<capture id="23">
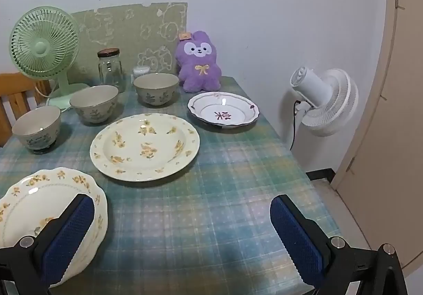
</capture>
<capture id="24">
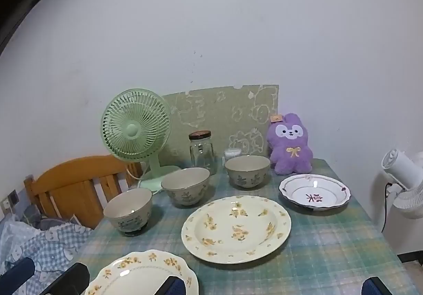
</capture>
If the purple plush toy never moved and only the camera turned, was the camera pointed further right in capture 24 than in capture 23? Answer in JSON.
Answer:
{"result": "no"}
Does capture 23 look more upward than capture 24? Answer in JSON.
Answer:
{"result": "no"}
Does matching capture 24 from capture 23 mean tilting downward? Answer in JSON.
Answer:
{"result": "no"}
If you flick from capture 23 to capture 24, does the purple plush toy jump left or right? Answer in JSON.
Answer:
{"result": "right"}
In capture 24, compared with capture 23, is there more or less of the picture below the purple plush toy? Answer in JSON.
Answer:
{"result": "less"}
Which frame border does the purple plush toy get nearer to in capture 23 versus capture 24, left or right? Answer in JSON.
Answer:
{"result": "left"}
